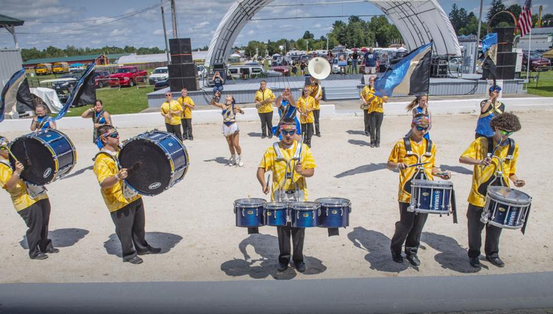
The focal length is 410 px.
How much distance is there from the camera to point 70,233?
659 cm

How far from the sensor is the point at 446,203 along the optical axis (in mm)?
4434

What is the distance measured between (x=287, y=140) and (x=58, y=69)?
212 ft

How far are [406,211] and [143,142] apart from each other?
3.16 m

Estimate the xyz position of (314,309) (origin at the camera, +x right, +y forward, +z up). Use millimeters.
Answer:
(185, 2014, -752)

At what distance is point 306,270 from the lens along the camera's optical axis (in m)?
5.04

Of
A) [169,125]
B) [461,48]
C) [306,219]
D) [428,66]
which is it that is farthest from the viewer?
[461,48]

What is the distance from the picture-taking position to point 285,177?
468cm

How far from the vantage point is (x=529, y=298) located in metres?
2.04

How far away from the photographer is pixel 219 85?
21922mm

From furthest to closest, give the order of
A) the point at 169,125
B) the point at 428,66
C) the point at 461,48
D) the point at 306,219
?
1. the point at 461,48
2. the point at 169,125
3. the point at 428,66
4. the point at 306,219

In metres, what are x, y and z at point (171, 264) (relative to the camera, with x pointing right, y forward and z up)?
(-1.37, 5.36, -1.41)

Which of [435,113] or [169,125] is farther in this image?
[435,113]

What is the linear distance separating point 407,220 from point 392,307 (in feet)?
9.50

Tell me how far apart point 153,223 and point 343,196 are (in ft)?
11.4

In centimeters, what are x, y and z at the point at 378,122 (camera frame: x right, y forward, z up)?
(283, 1141, 97)

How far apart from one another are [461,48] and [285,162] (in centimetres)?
3199

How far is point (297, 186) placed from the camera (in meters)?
4.75

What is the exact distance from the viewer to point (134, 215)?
210 inches

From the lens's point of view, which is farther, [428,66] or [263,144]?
[263,144]

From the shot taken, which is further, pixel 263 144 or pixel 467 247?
pixel 263 144

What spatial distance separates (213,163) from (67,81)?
2569cm

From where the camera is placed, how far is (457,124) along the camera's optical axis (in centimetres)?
1437
